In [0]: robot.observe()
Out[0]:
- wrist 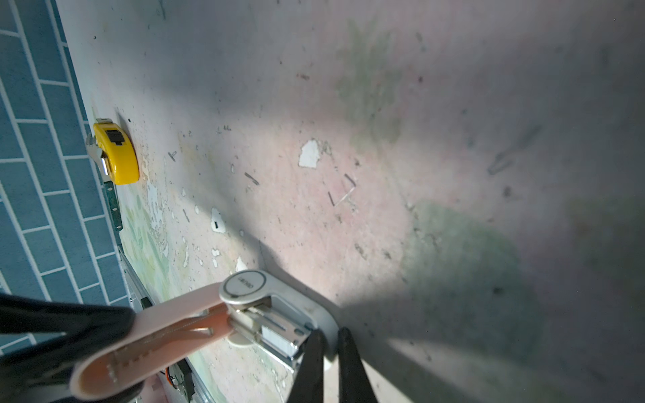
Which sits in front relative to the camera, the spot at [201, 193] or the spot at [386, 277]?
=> spot at [386, 277]
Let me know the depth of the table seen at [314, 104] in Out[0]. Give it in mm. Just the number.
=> 81
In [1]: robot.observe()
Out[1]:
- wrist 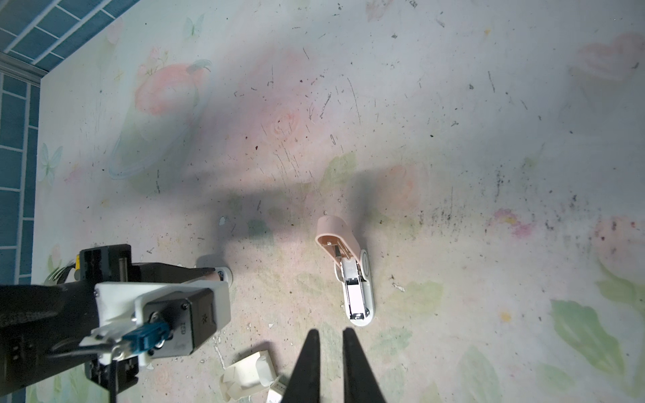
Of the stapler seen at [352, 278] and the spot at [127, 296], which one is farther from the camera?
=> stapler seen at [352, 278]
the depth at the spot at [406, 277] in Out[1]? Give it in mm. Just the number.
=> 209
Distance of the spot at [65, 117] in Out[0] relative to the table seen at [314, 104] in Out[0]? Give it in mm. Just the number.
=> 629
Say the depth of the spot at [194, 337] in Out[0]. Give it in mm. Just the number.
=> 109
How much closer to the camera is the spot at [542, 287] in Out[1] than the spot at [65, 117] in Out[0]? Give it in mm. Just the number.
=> 265
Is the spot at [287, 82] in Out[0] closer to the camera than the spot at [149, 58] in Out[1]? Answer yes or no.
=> yes
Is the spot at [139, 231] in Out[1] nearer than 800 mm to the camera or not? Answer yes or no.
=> yes
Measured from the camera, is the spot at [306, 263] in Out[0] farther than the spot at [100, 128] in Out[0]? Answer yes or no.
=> no
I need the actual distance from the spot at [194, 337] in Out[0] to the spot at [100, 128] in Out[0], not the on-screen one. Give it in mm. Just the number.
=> 263
